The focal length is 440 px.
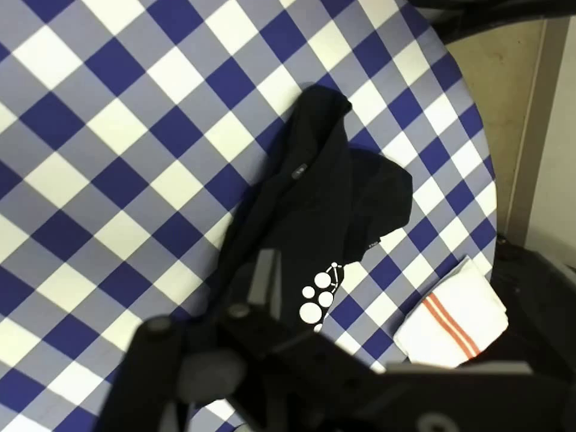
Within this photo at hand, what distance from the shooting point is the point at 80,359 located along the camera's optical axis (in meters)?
0.529

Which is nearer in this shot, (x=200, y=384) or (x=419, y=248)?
(x=200, y=384)

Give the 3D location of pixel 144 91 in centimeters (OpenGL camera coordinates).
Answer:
(-14.9, 13.0, -47.2)

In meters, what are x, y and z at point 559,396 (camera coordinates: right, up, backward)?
(0.055, -0.037, -0.086)

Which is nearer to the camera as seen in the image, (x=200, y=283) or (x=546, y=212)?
(x=200, y=283)

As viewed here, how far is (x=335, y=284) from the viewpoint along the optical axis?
0.558 meters

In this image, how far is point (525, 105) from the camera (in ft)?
5.828

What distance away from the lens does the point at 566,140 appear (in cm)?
163.4

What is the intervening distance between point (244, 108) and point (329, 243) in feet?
0.618

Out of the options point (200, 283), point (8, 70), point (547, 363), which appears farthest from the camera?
point (547, 363)

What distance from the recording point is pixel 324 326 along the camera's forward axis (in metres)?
0.640

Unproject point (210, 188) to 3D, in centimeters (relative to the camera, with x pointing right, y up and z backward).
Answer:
(-9.0, 3.2, -52.6)

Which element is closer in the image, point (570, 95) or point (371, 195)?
point (371, 195)

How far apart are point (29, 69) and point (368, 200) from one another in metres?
0.393

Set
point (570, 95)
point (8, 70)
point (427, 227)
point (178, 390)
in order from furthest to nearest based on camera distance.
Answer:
1. point (570, 95)
2. point (427, 227)
3. point (8, 70)
4. point (178, 390)

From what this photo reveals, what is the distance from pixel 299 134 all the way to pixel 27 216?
0.974ft

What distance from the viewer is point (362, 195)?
563mm

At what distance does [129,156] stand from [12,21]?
154 mm

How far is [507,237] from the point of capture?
1976 mm

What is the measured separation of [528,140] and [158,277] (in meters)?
1.770

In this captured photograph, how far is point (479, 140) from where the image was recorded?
25.54 inches

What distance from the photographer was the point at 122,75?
1.514 ft

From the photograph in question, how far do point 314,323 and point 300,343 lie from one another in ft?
1.561
